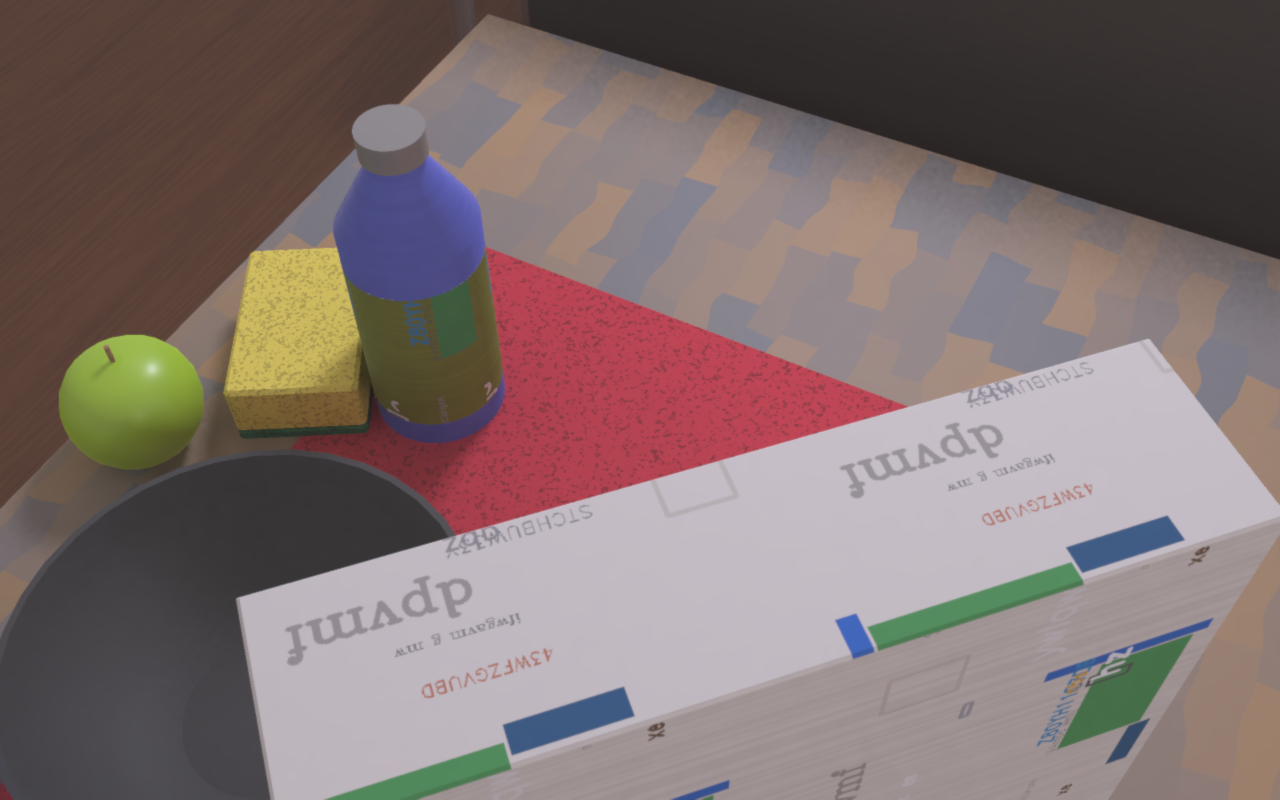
true width of the bottle:
0.062 m.
camera-to-bowl located at (165, 626) distance:
0.584 m.
